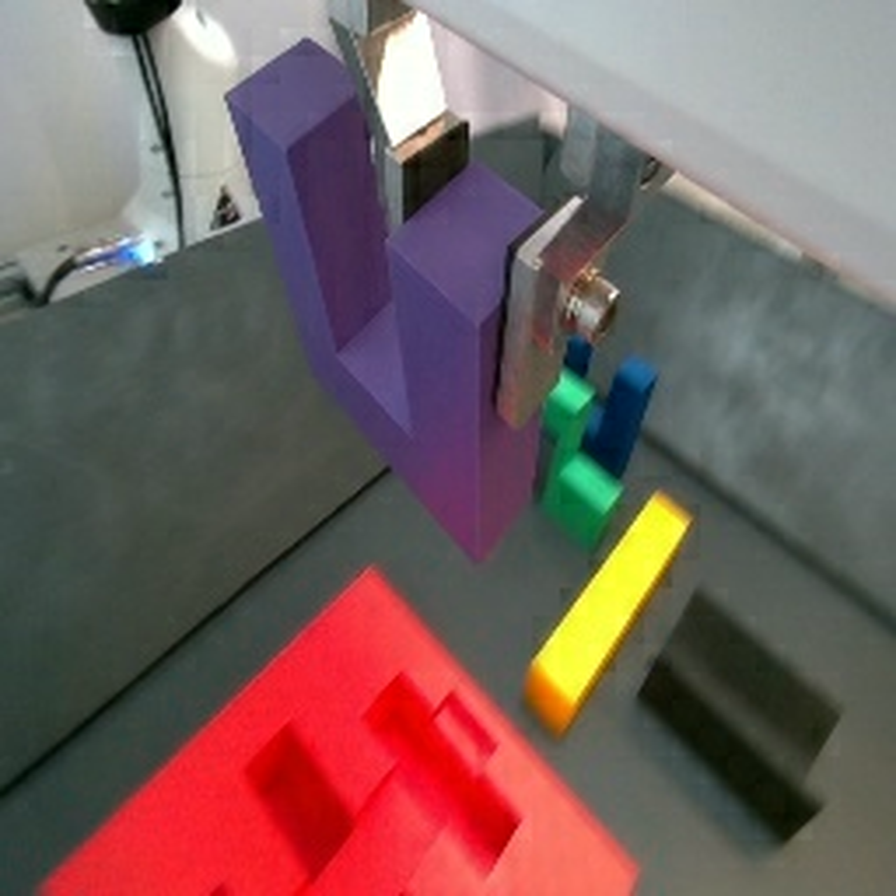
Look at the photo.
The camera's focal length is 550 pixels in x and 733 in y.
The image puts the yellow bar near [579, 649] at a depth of 41.4 cm.
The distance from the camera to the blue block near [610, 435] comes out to 54.7 cm.
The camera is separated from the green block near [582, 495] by 50.1 cm.
